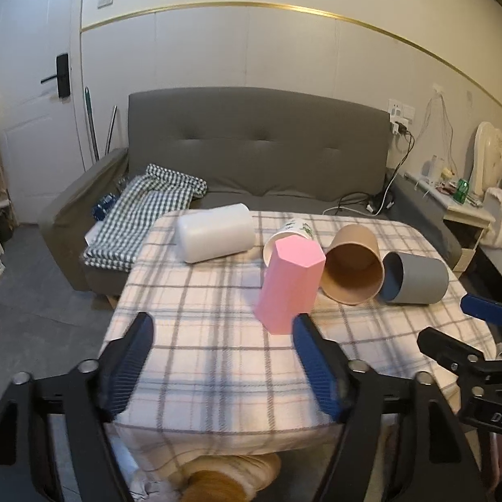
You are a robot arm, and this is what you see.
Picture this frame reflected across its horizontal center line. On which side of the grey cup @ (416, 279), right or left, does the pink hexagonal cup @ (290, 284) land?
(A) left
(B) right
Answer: A
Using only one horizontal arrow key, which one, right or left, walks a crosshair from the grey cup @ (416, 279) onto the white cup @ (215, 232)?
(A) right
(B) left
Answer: B
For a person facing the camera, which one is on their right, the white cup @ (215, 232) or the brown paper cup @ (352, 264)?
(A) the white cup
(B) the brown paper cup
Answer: A
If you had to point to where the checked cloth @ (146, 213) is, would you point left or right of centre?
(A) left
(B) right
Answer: A
